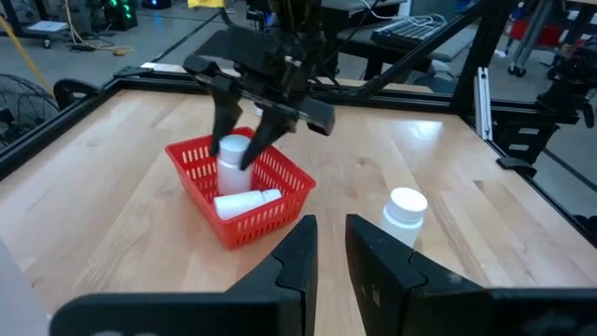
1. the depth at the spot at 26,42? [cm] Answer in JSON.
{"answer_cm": 324.3}
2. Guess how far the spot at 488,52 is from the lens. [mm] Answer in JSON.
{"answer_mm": 590}
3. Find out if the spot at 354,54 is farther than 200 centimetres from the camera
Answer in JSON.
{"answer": false}
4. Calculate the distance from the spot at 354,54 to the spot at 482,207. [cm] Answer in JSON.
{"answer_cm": 69.4}
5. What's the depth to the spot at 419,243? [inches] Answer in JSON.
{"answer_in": 13.5}
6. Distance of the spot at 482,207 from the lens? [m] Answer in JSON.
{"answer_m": 0.407}
